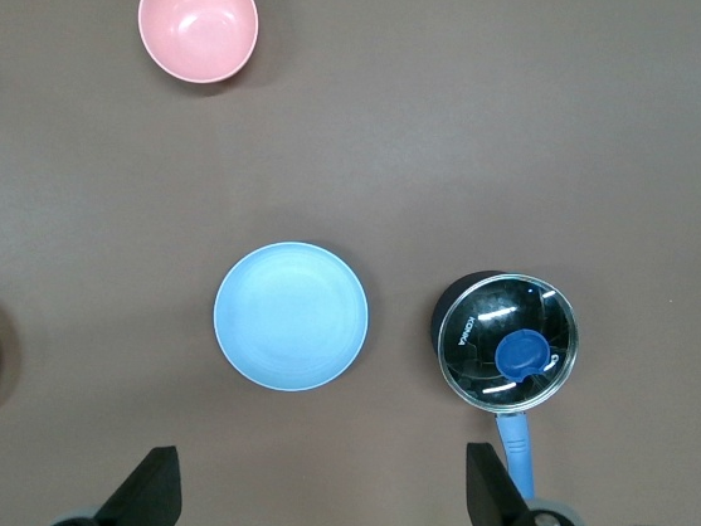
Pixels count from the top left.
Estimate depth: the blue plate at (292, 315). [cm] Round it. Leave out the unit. 65
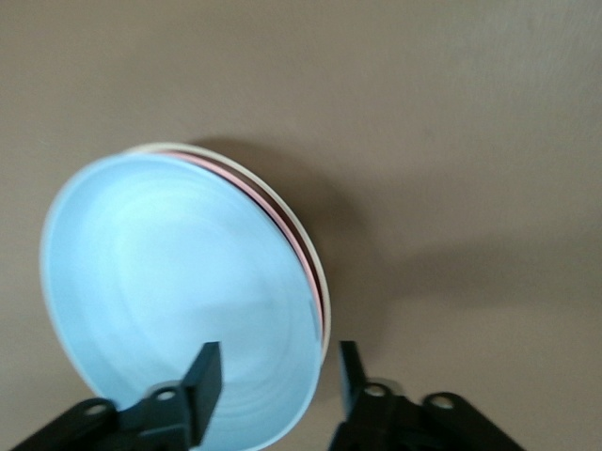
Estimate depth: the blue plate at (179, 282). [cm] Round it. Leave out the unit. 25
